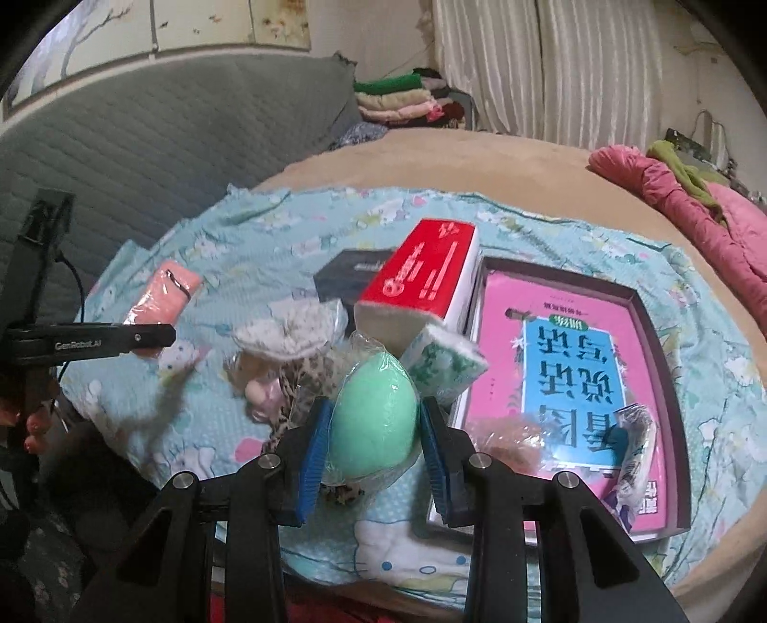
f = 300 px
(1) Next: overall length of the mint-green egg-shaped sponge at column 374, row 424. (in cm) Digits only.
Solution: 4.9
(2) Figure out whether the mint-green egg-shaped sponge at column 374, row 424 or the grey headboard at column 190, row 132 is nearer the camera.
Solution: mint-green egg-shaped sponge
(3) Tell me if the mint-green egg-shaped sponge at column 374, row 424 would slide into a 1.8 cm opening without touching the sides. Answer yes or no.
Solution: no
